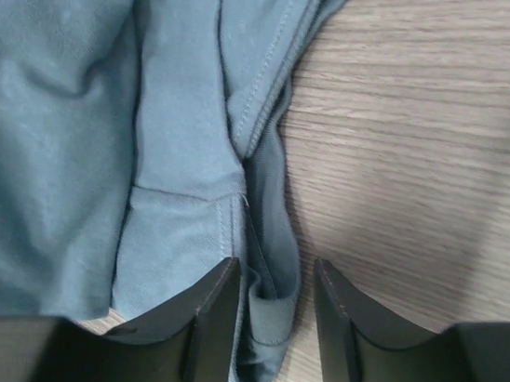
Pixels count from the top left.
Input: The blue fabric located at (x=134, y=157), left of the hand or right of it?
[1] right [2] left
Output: [2]
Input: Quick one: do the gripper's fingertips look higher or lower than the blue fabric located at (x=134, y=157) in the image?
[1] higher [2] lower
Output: [2]
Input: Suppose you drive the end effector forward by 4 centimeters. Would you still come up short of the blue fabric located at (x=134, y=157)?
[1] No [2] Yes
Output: [2]
